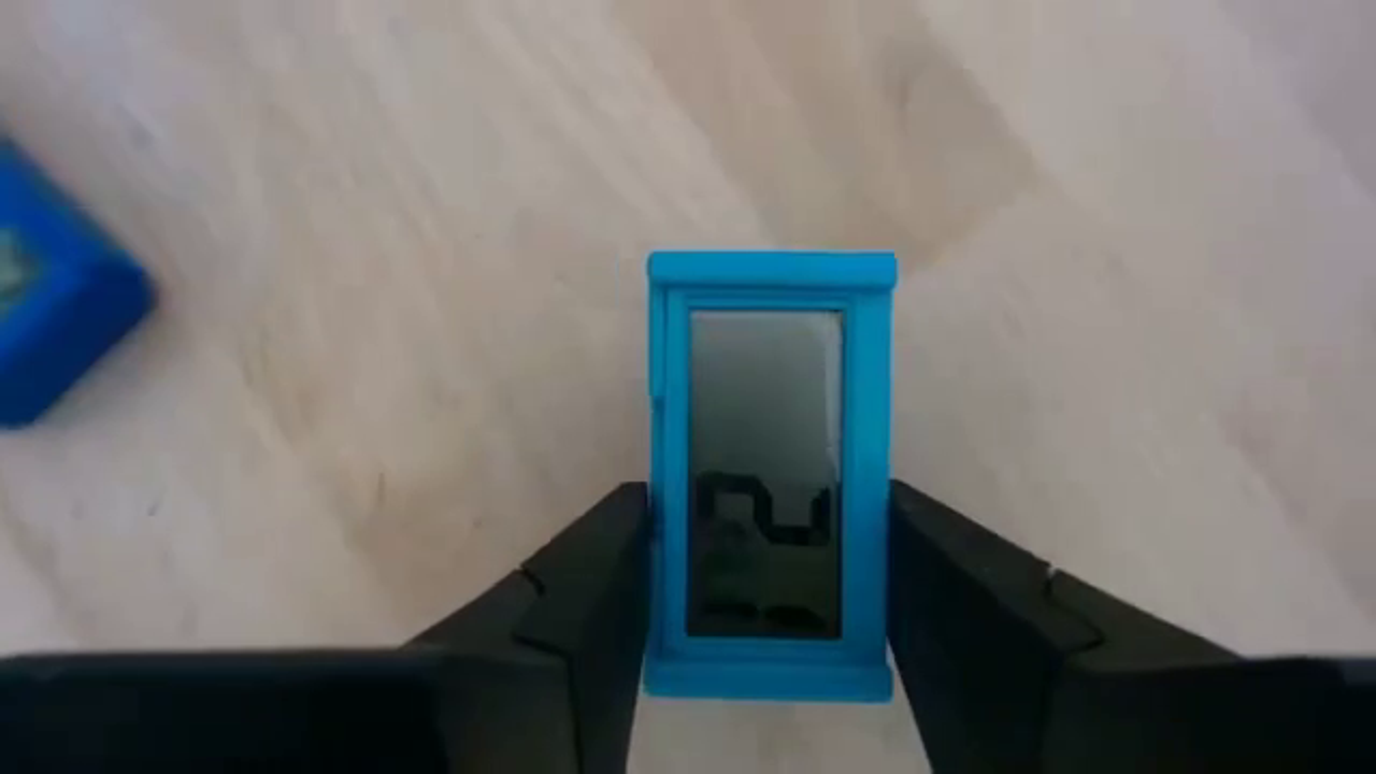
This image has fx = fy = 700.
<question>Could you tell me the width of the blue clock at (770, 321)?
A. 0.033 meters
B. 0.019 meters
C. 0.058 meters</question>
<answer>A</answer>
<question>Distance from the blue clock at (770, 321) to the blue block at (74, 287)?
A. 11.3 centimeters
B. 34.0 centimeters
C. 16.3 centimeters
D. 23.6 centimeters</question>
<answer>A</answer>
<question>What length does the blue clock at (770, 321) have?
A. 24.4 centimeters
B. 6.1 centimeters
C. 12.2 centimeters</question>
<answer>B</answer>
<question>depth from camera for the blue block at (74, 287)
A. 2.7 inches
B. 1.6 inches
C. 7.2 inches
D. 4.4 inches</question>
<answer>D</answer>
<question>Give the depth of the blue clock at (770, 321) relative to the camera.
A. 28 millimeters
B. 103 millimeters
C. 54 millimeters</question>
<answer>B</answer>
